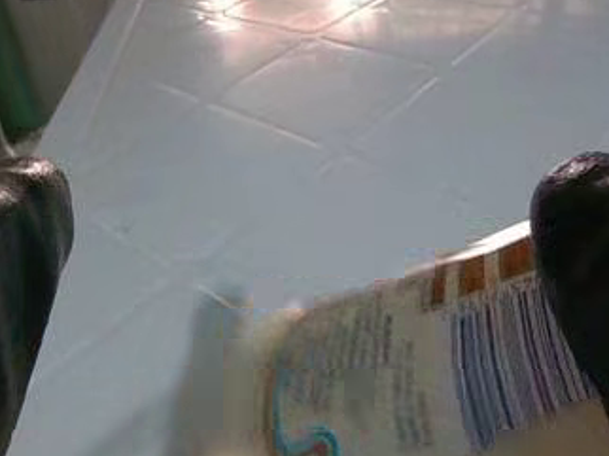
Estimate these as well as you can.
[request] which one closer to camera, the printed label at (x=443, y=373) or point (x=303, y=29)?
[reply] The printed label at (x=443, y=373).
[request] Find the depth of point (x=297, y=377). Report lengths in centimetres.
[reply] Approximately 16.7 centimetres.
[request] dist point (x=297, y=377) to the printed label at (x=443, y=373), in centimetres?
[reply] Approximately 3.7 centimetres.
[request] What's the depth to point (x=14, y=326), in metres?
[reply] Approximately 0.080 metres.
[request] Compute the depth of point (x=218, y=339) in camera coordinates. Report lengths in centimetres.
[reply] Approximately 28.5 centimetres.
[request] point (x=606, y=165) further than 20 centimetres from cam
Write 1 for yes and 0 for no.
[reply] 0
